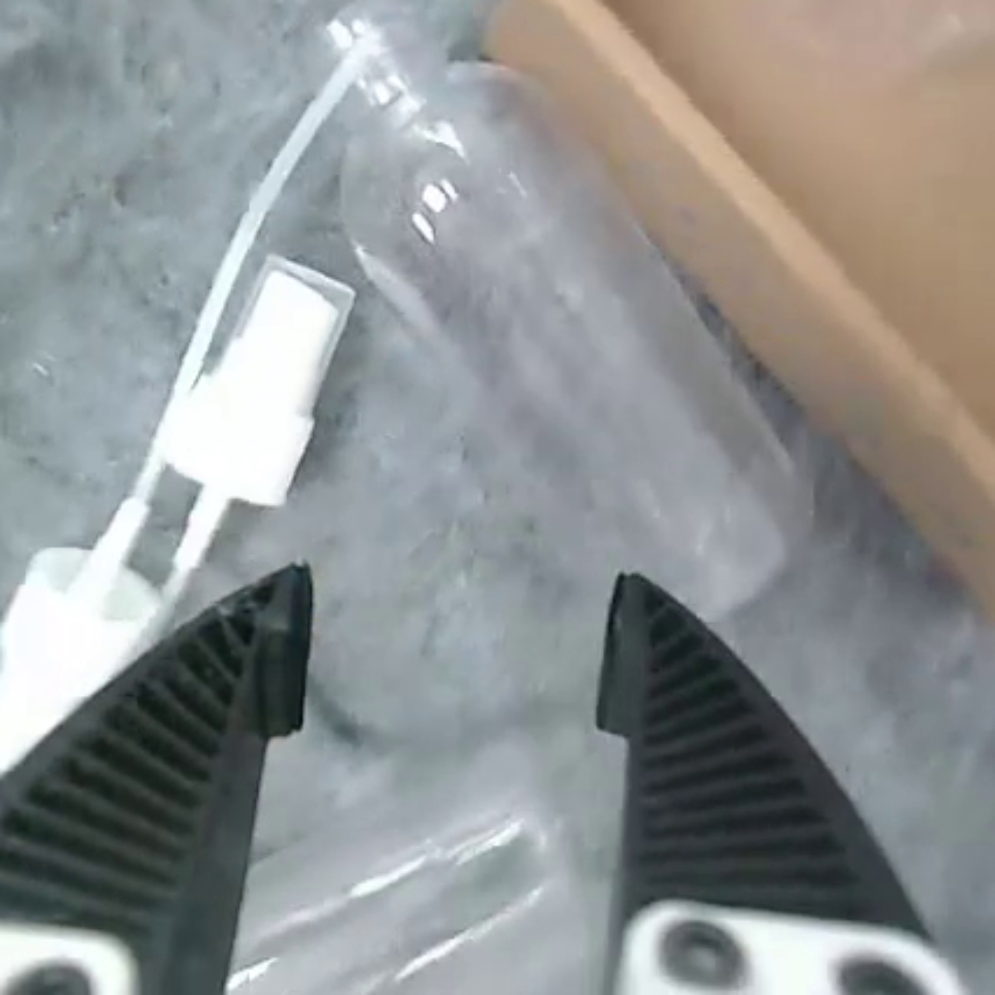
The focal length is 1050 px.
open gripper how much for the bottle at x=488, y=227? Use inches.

It measures about 1.9 inches.

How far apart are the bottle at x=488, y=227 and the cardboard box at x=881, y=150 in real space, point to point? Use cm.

approx 8.3 centimetres

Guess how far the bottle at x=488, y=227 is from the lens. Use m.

Roughly 0.209 metres.

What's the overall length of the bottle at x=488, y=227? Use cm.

That's around 14.3 centimetres.

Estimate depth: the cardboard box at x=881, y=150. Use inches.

8.5 inches or so.

